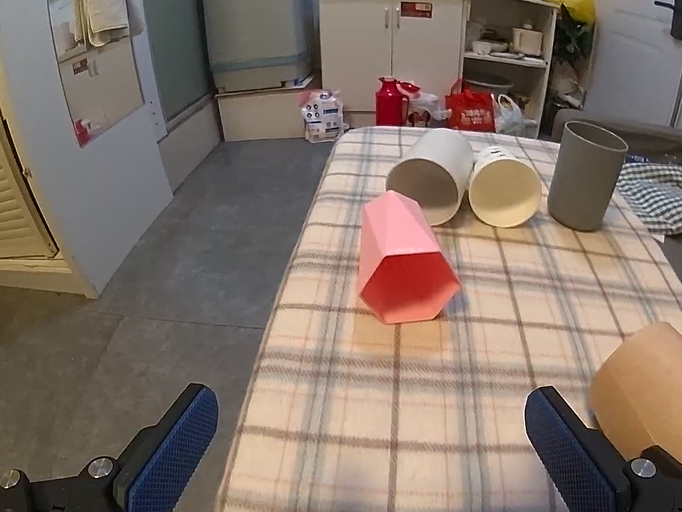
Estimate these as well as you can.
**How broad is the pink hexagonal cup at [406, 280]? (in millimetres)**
59 mm

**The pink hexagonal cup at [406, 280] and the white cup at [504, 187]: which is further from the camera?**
The white cup

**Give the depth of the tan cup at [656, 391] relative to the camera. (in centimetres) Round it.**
14 cm

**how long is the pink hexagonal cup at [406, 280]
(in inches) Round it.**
4 in

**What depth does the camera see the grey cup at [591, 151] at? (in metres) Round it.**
0.29 m

